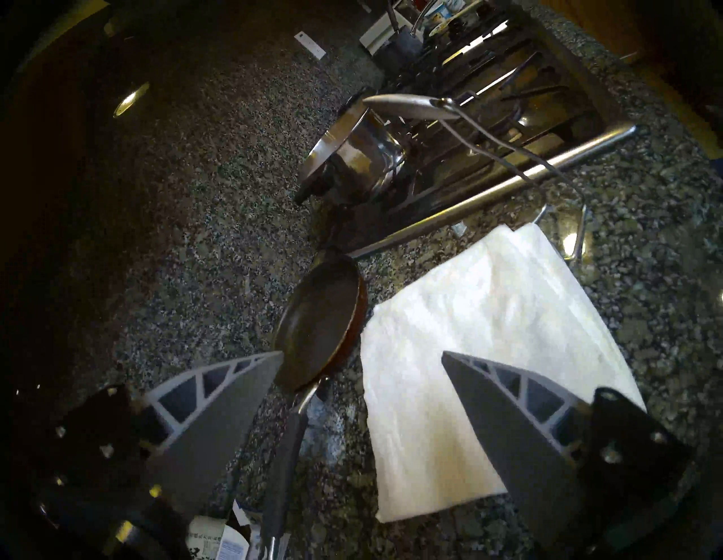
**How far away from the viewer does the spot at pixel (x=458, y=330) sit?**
About 7.8 in

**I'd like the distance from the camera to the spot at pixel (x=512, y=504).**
About 5.9 in

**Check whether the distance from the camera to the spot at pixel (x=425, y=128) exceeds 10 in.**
Yes

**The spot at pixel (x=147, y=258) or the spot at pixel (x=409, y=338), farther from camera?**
The spot at pixel (x=147, y=258)

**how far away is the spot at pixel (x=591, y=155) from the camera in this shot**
About 8.8 in

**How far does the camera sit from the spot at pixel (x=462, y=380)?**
About 3.8 in

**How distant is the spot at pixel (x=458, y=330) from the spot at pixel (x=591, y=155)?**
About 8.6 in

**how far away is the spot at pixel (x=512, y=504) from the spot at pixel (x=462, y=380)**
About 5.4 in

